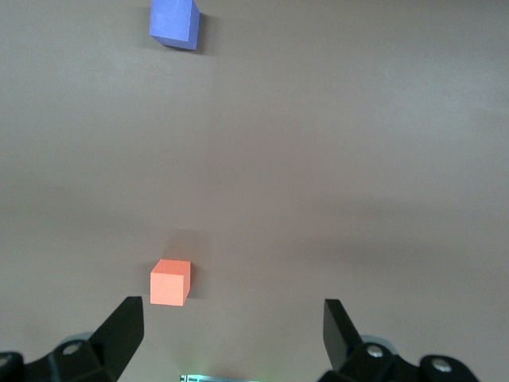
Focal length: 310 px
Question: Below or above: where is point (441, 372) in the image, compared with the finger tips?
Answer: Below.

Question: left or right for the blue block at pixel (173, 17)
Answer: Left.

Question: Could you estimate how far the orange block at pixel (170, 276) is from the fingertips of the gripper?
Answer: Approx. 42.9 centimetres.

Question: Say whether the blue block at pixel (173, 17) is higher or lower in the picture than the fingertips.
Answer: Higher.

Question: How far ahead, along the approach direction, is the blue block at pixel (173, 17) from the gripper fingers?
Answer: Approx. 32.8 centimetres.

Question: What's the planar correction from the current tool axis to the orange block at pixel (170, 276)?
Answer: 14.1 centimetres to the left / 13.8 centimetres down.

